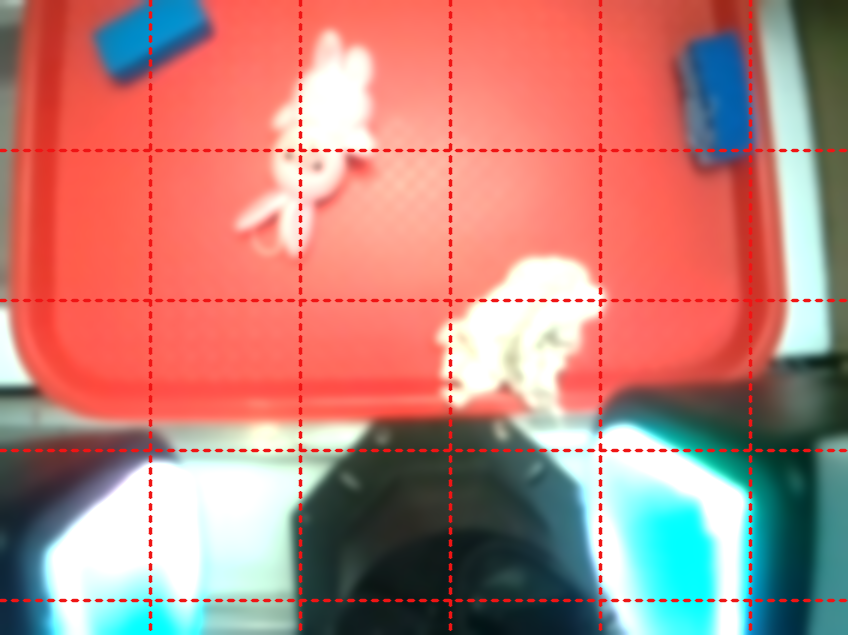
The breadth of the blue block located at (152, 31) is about 1.3 inches.
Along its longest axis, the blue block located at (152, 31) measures 2.4 inches.
